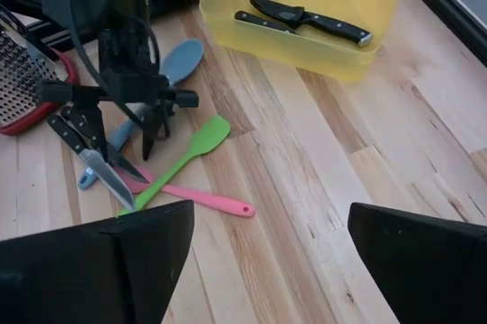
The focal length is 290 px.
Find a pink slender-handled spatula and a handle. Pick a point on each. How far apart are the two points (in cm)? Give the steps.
Pink slender-handled spatula: at (227, 204), depth ≈ 36.0 cm
Handle: at (333, 26), depth ≈ 43.4 cm
Gap in the image plane ≈ 29.7 cm
Depth gap = 43.4 - 36.0 = 7.4 cm
Straight-line distance = √(gap in the image plane² + depth gap²) = √(29.7² + 7.4²) = 30.6 cm
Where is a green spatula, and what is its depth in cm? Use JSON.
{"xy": [211, 135], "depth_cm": 40.4}
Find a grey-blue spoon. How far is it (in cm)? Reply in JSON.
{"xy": [181, 62], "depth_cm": 44.5}
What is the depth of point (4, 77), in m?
0.400
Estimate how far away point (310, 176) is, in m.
0.369
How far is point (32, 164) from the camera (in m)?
0.432
